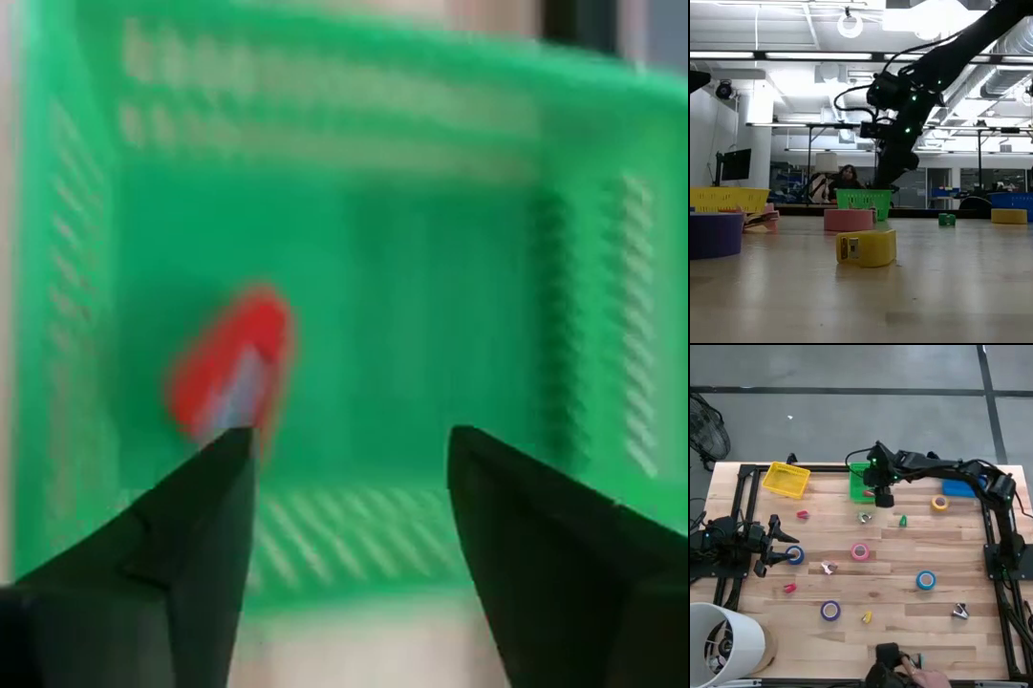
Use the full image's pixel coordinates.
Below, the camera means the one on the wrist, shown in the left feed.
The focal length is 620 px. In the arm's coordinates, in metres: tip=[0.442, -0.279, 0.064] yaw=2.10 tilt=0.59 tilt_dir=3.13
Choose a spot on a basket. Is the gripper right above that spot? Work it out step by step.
Basket: at (597, 382)
Where the gripper would land: (269, 444)
Error right in the image ≈ 0.084 m
Error up in the image ≈ 0.016 m
Image right, in the arm's axes = (cos(yaw), sin(yaw)) = (cos(2.10), sin(2.10)) = (-0.505, 0.863)
Image up, in the arm's axes = (-sin(yaw), cos(yaw)) = (-0.863, -0.505)
Move = error right × image right + error up × image up = 0.084 × (-0.505, 0.863) + 0.016 × (-0.863, -0.505) = (-0.056, 0.064) m
New position = tip + move = (0.442, -0.279) + (-0.056, 0.064) = (0.386, -0.215) m
Distance to move = √((-0.056)² + 0.064²) = 0.085 m
Lined up (within 0.02 m)? 0.085 ≥ 0.02, so no
